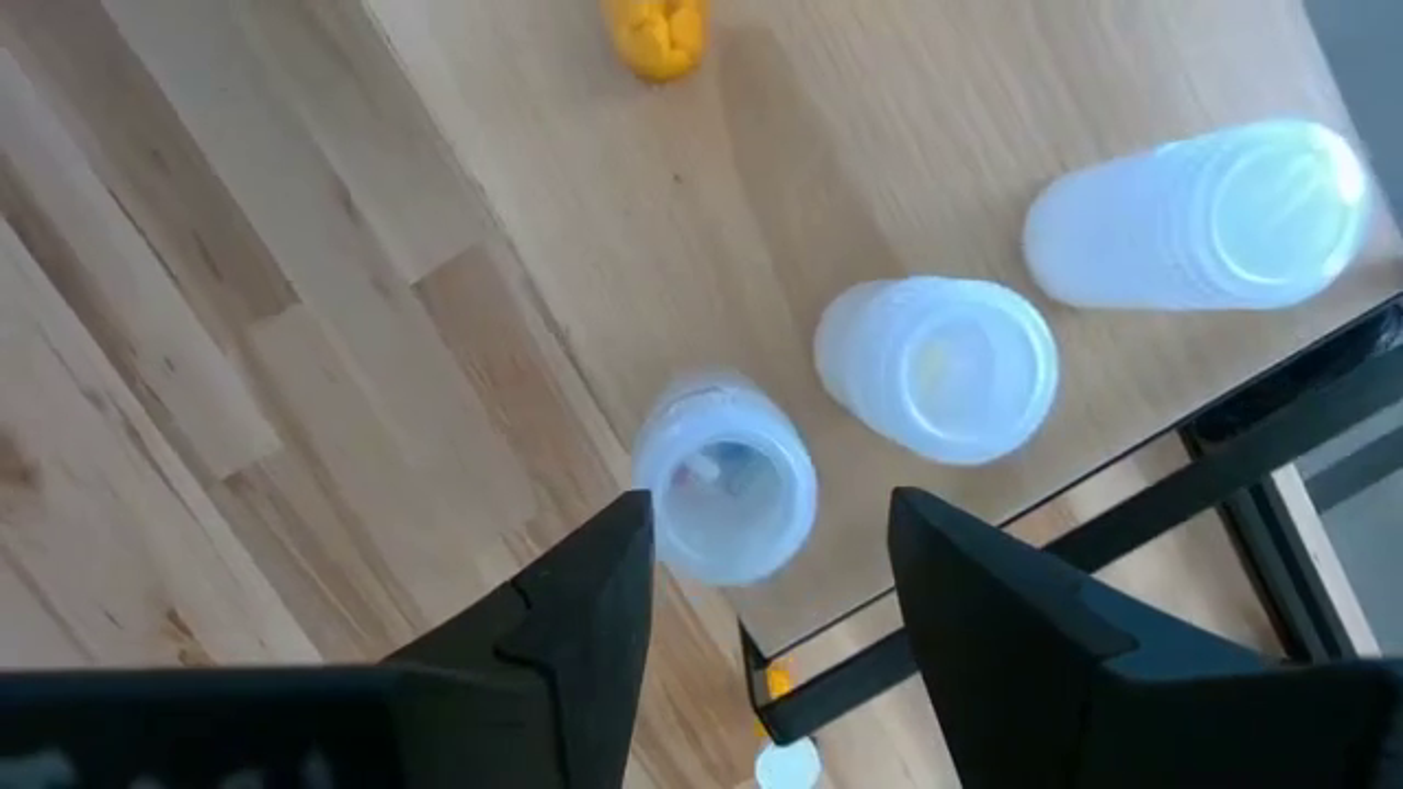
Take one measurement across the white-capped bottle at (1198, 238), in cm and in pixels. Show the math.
Actual size ≈ 3.0 cm
Endpoints: (1198, 139), (1198, 307)
Size in pixels = 307 - 139 = 168 px
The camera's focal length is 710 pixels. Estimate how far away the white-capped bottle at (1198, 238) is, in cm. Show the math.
Depth = focal length × actual size / size in pixels = 710 × 3.0 / 168 = 12.7 cm
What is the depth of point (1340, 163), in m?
0.11
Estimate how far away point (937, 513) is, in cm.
9.4
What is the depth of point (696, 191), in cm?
17.2
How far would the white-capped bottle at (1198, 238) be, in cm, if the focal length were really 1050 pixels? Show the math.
Depth = focal length × actual size / size in pixels = 1050 × 3.0 / 168 = 18.8 cm
